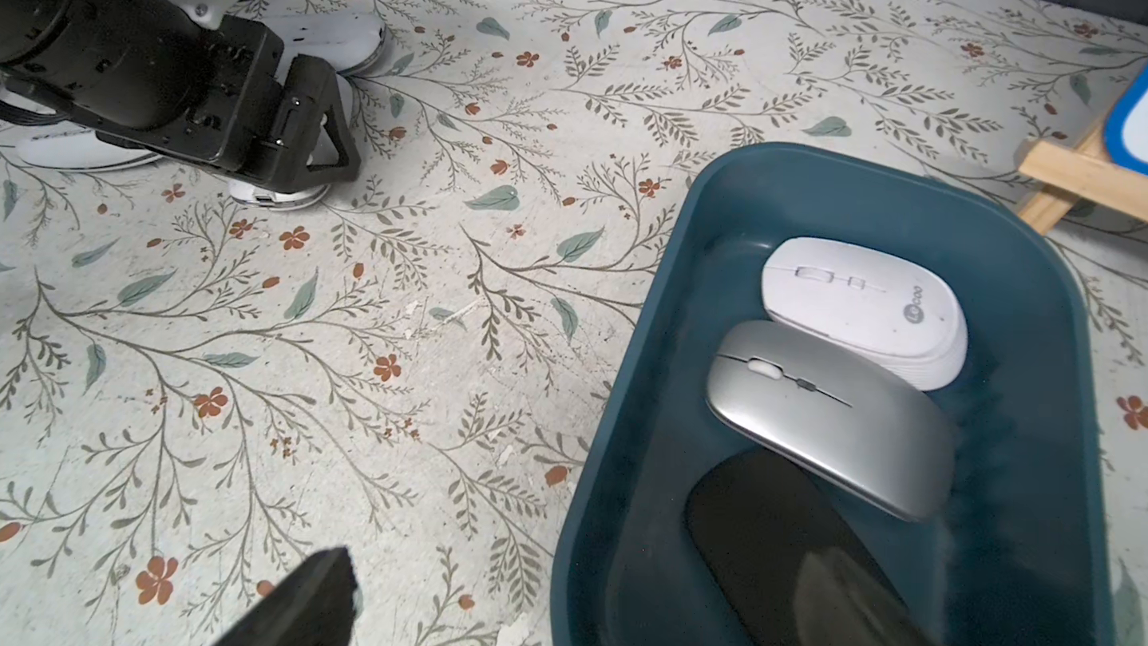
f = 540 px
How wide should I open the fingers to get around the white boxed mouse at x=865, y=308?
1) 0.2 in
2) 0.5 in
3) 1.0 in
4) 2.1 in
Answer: 4
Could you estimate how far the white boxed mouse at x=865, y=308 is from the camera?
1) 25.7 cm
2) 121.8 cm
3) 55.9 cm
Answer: 1
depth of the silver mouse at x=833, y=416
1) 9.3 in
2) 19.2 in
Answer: 1
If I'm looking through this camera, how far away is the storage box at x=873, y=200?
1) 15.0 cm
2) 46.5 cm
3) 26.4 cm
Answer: 3
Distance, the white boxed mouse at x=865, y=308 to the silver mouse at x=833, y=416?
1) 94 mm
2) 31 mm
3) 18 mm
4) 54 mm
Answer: 4
